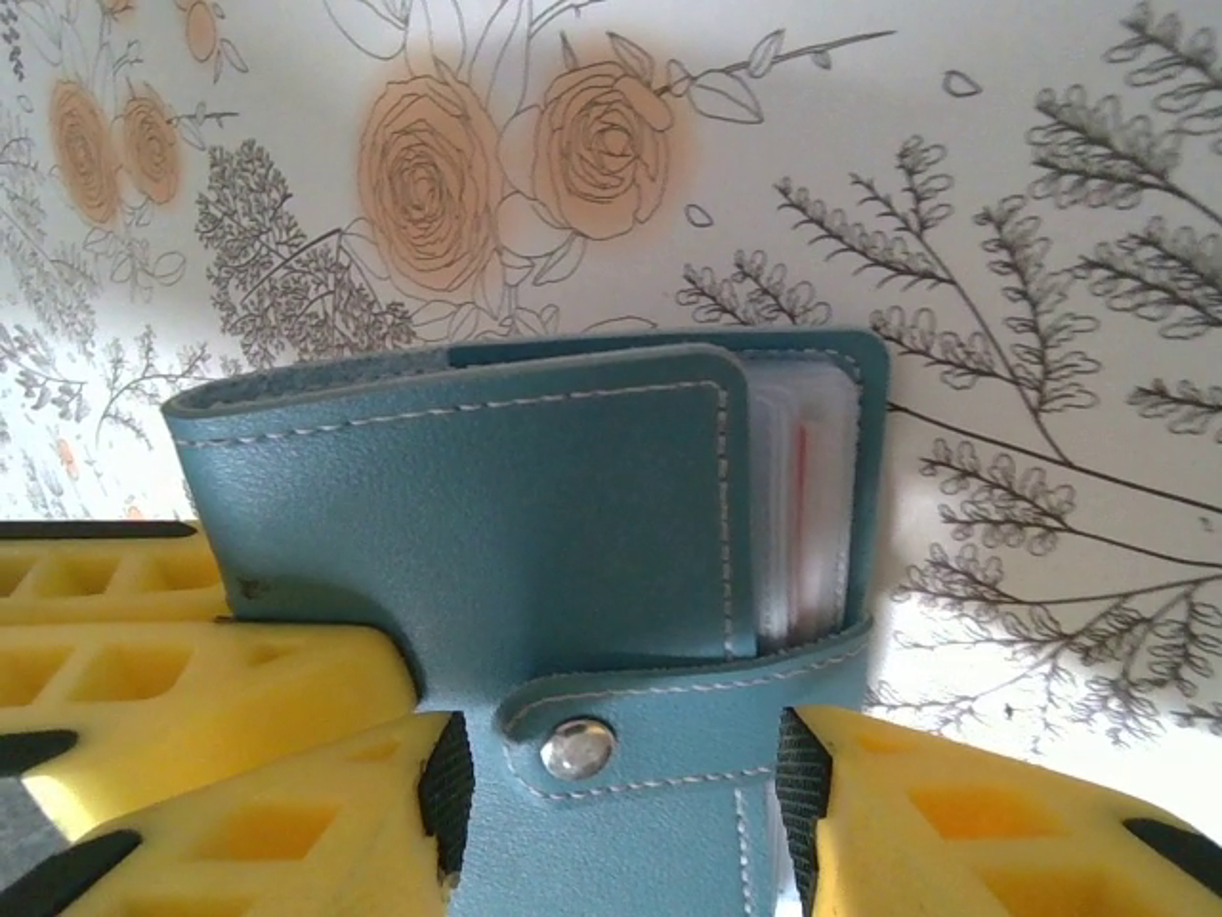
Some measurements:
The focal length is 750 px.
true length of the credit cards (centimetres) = 4
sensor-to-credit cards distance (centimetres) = 9
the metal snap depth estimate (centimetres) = 10
